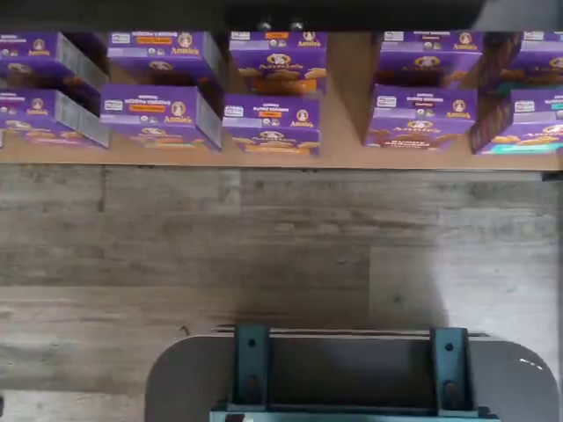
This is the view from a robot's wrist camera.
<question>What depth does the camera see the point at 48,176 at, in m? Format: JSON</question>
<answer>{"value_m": 1.049}</answer>
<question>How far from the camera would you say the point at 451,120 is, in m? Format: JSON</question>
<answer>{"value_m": 0.729}</answer>
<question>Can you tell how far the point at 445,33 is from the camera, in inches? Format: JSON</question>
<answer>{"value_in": 28.3}</answer>
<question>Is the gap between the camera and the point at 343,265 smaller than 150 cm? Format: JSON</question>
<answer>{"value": true}</answer>
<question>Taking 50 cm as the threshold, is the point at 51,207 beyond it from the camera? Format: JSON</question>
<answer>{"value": true}</answer>
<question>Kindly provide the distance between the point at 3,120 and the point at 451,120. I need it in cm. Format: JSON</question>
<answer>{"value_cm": 64.9}</answer>
